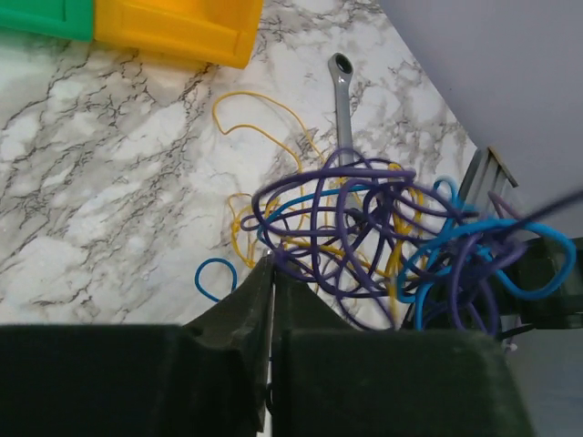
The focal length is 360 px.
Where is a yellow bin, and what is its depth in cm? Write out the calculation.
Location: (211, 31)
Edges: (95, 34), (255, 34)
Size in the image = 255 − 95 = 160 px
Actual size ≈ 12.0 cm
Distance = focal length × actual size / size in the image = 360 × 12.0 / 160 = 27.0 cm
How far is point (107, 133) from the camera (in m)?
0.251
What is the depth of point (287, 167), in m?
0.340
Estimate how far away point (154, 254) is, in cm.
24.7
